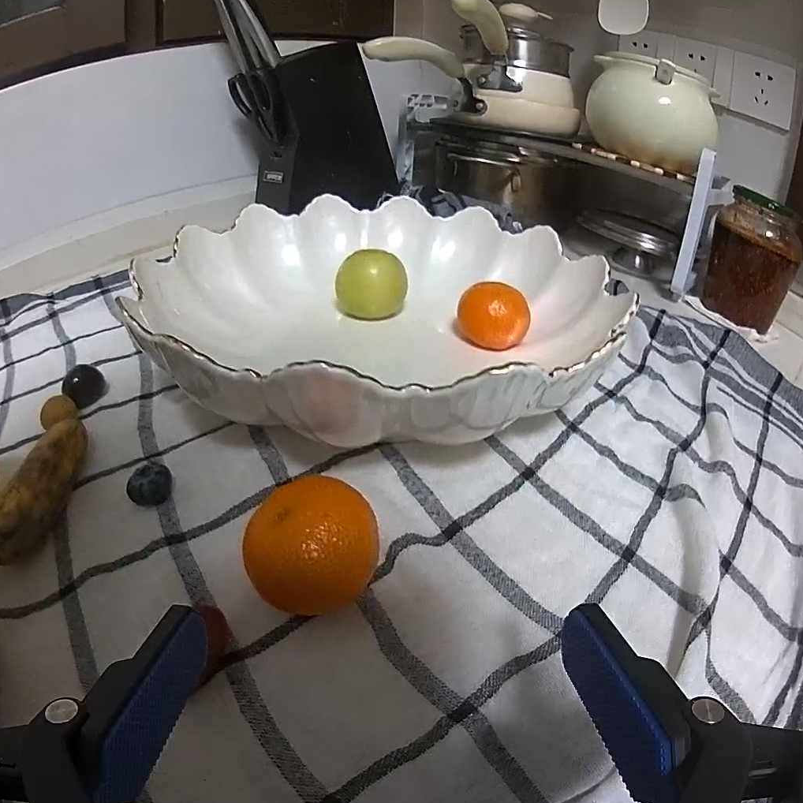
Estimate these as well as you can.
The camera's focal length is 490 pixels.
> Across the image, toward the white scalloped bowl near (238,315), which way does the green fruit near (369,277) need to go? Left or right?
left
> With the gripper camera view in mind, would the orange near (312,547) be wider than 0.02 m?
yes
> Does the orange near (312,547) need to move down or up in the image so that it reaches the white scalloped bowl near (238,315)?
up
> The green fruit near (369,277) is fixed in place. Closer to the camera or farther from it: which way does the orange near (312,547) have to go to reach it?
farther
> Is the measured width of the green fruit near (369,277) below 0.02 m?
no
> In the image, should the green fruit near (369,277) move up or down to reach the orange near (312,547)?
down
